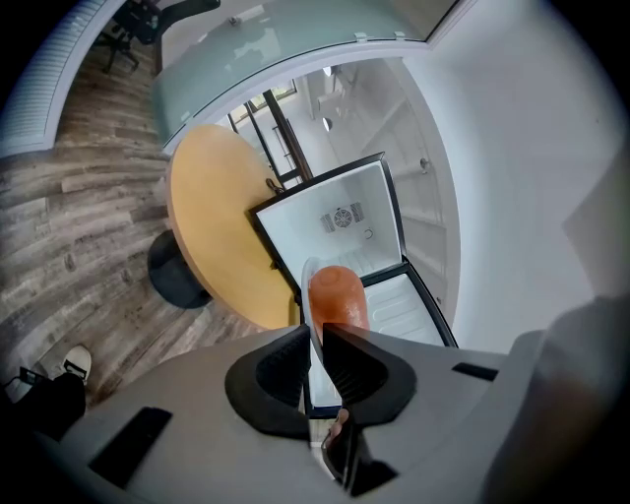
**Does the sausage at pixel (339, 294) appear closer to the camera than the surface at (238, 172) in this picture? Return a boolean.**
true

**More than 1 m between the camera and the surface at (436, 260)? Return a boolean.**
true

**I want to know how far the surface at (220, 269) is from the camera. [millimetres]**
302 mm

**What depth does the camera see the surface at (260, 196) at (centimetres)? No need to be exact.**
63 cm

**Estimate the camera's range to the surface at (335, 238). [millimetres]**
709 mm

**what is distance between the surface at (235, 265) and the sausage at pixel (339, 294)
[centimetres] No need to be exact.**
33 cm

